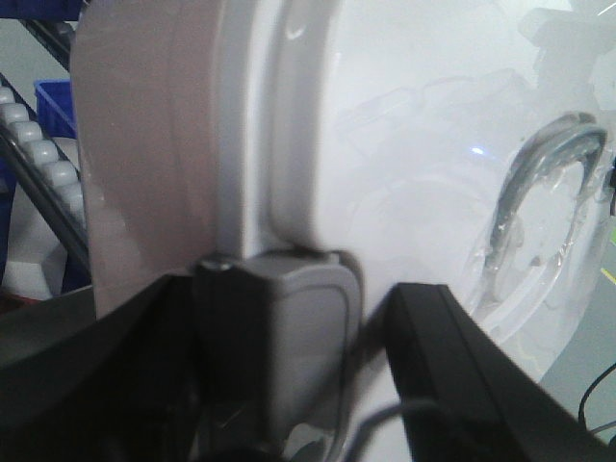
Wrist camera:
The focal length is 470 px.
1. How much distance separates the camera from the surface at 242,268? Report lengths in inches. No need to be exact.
I'd estimate 3 inches.
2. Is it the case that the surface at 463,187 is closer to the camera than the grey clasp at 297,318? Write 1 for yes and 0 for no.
0
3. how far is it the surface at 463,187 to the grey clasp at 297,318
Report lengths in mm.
Roughly 70 millimetres.
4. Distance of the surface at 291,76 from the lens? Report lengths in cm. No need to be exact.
Looks like 9 centimetres.
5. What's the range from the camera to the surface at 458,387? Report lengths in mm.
I'd estimate 74 millimetres.
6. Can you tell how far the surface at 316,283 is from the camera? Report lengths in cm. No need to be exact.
The depth is 9 centimetres.
